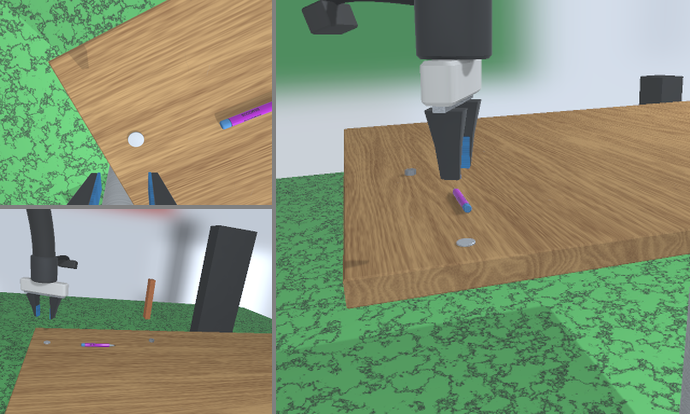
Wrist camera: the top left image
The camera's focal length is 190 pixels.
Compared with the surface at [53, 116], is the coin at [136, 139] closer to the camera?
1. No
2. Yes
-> 2. Yes
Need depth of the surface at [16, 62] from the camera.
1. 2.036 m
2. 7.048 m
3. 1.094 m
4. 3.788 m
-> 3. 1.094 m
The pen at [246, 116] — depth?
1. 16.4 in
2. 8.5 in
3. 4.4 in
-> 2. 8.5 in
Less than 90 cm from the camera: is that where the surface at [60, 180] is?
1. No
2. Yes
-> 1. No
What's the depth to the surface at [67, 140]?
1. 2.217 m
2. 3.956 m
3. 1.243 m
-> 3. 1.243 m
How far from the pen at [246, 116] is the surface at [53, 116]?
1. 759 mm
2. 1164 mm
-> 2. 1164 mm
